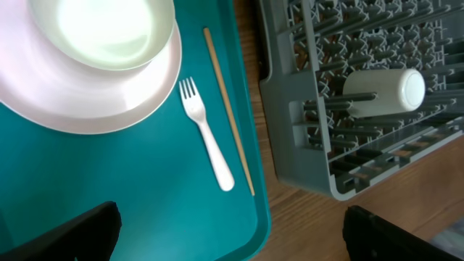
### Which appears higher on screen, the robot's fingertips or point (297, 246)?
The robot's fingertips.

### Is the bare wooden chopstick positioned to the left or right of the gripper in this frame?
Left.

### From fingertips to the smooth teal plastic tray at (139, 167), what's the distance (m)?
0.215 m.

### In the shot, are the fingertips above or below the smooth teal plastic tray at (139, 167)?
Below.

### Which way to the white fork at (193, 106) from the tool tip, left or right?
Left.

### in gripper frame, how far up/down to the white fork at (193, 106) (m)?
0.030 m down.

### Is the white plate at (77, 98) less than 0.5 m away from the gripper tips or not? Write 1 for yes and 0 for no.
1

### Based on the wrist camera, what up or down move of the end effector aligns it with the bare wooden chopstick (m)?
0.048 m up.

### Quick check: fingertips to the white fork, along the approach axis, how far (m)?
0.210 m.

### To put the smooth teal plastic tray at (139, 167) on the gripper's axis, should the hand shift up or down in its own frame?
Down.

